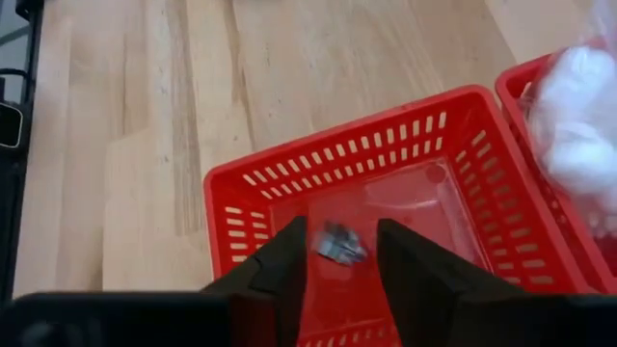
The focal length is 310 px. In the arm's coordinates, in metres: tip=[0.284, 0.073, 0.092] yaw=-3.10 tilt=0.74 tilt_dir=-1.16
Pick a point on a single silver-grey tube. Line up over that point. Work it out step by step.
Single silver-grey tube: at (339, 244)
Going straight down, the gripper lands at: (373, 250)
Offset right in the picture ≈ -0.019 m
Offset up in the picture ≈ 0.003 m
Picture right, in the arm's axes = (cos(yaw), sin(yaw)) = (cos(-3.10), sin(-3.10)) = (-0.999, -0.042)
Picture up, in the arm's axes = (-sin(yaw), cos(yaw)) = (0.042, -0.999)
Move = offset right × picture right + offset up × picture up = -0.019 × (-0.999, -0.042) + 0.003 × (0.042, -0.999) = (0.019, -0.002) m
Target = tip + move = (0.284, 0.073) + (0.019, -0.002) = (0.303, 0.071) m
Length of the move = √(0.019² + (-0.002)²) = 0.019 m
Lined up before the move (within 0.02 m)? 0.019 < 0.02, so yes
